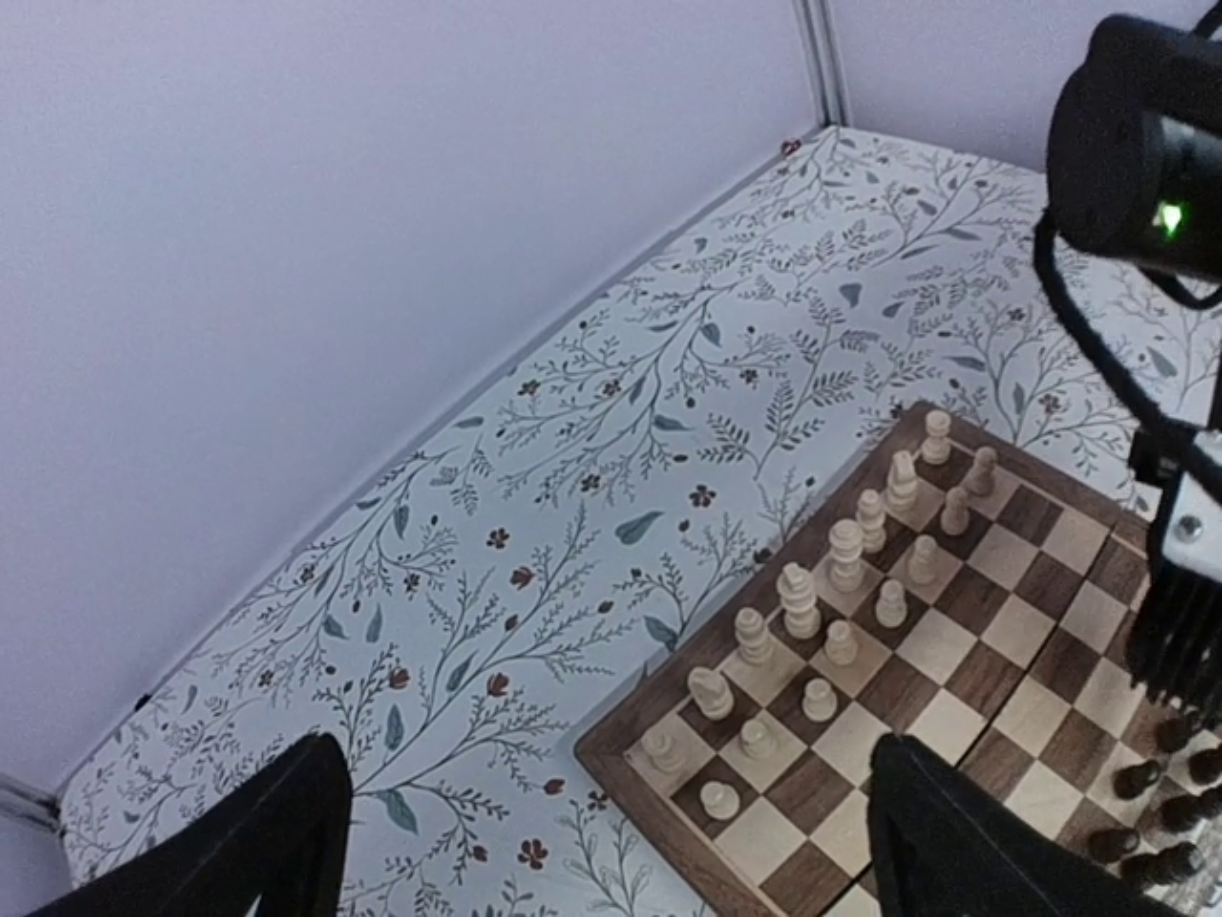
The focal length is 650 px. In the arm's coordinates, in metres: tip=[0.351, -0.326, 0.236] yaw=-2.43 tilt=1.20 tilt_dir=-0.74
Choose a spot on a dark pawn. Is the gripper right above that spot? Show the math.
Dark pawn: at (1131, 782)
Spot straight below the gripper: (750, 870)
Gap right in the image ≈ 0.170 m
Gap up in the image ≈ -0.003 m
Image right, in the arm's axes = (cos(yaw), sin(yaw)) = (cos(-2.43), sin(-2.43)) = (-0.757, -0.653)
Image up, in the arm's axes = (-sin(yaw), cos(yaw)) = (0.653, -0.757)
Move = gap right · image right + gap up · image up = 0.170 · (-0.757, -0.653) + (-0.003) · (0.653, -0.757) = (-0.131, -0.109) m
Target = tip + move = (0.351, -0.326) + (-0.131, -0.109) = (0.220, -0.435) m
Length of the move = √((-0.131)² + (-0.109)²) = 0.170 m
Lined up (within 0.02 m)? 0.170 ≥ 0.02, so no
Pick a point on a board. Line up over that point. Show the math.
Board: at (1003, 673)
Spot straight below the gripper: (750, 870)
Gap right in the image ≈ 0.128 m
Gap up in the image ≈ 0.068 m
Image right, in the arm's axes = (cos(yaw), sin(yaw)) = (cos(-2.43), sin(-2.43)) = (-0.757, -0.653)
Image up, in the arm's axes = (-sin(yaw), cos(yaw)) = (0.653, -0.757)
Move = gap right · image right + gap up · image up = 0.128 · (-0.757, -0.653) + 0.068 · (0.653, -0.757) = (-0.052, -0.135) m
Target = tip + move = (0.351, -0.326) + (-0.052, -0.135) = (0.299, -0.461) m
Length of the move = √((-0.052)² + (-0.135)²) = 0.145 m
Lined up before the move (within 0.02 m)? 0.145 ≥ 0.02, so no
